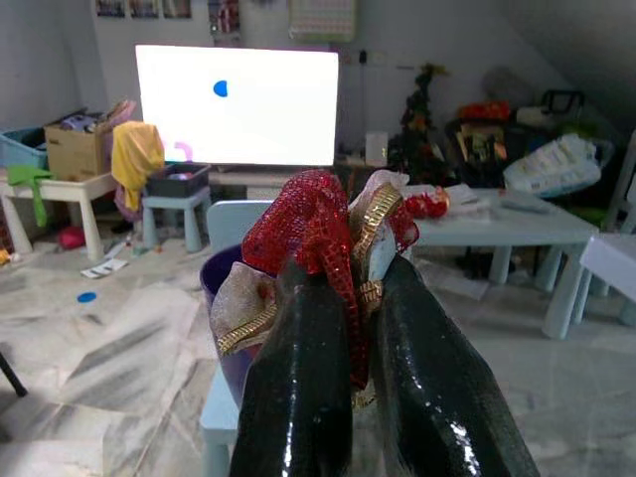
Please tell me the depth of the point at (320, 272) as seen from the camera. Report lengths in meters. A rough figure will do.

Maybe 0.08 m.

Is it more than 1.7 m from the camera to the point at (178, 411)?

no

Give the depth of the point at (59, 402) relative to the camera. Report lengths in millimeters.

The depth is 1166 mm.

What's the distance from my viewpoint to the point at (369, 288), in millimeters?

It's roughly 75 mm from the lens.

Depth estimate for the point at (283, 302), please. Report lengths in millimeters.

Depth: 73 mm.

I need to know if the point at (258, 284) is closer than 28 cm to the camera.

yes

